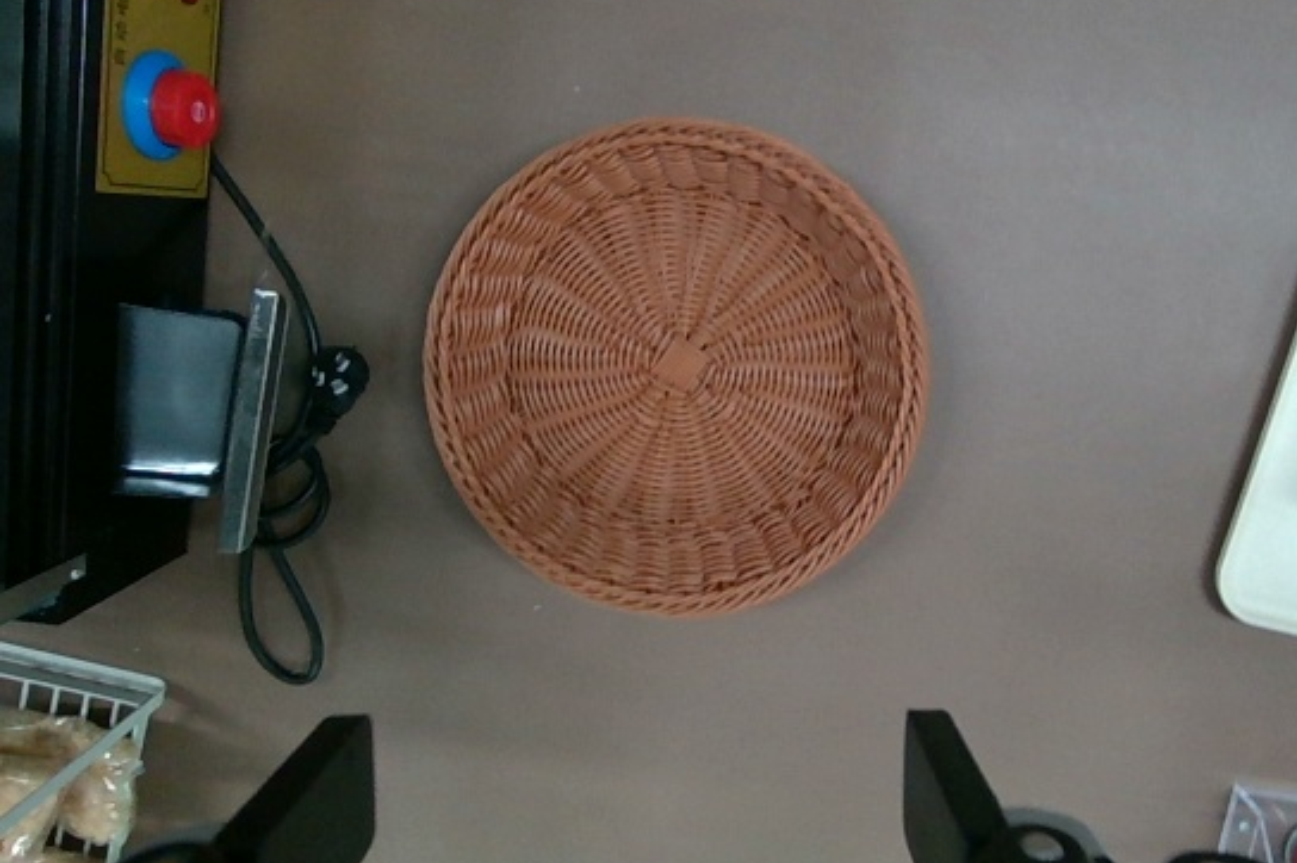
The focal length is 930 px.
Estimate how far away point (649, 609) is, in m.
0.550
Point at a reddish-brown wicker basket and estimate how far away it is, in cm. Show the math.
Location: (675, 351)
Opposite edges: (425, 367), (926, 367)
Span in pixels = 926 - 425 = 501 px
True span: about 28.8 cm
Depth = focal length * true span / span in pixels = 930 * 28.8 / 501 = 53.5 cm
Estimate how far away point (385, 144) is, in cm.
56.5
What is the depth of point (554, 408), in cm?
57.3
